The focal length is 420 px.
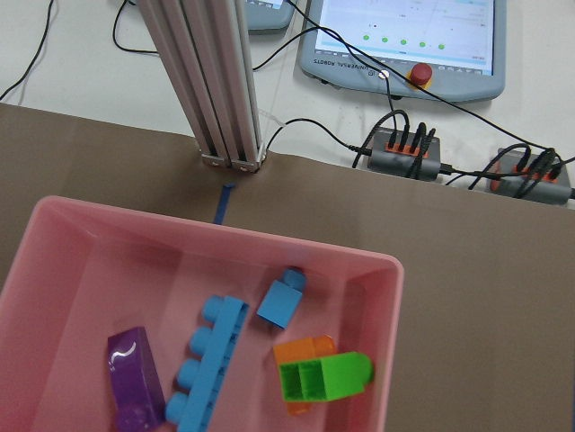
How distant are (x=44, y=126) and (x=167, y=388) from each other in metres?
0.341

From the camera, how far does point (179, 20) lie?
265 mm

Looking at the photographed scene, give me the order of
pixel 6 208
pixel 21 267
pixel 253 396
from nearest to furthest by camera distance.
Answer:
pixel 21 267 < pixel 253 396 < pixel 6 208

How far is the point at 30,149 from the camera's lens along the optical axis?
1.613 feet

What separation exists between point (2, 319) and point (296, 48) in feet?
1.756

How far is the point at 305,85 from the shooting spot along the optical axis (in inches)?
25.24

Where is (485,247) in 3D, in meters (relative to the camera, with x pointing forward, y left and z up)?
(0.453, -0.215, -0.035)

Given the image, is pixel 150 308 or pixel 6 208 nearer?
pixel 150 308

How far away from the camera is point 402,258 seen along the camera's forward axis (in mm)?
450

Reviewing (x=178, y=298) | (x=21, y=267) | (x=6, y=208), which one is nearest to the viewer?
(x=21, y=267)

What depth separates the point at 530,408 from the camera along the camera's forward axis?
0.405 meters

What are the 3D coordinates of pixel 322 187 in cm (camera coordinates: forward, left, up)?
(47.5, -3.8, 3.1)

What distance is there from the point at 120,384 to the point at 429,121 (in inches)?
20.66

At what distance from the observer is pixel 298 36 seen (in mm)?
656

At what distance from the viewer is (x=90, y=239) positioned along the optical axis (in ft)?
1.468

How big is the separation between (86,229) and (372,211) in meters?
0.307

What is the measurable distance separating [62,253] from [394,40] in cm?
53.4

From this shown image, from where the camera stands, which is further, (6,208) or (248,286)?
(6,208)

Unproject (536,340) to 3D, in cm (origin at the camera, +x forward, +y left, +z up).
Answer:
(42.4, -25.4, -12.9)

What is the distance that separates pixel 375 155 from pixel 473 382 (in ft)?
0.982

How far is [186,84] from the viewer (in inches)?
13.33

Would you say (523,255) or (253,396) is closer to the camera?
(253,396)

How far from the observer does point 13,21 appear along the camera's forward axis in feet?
2.242
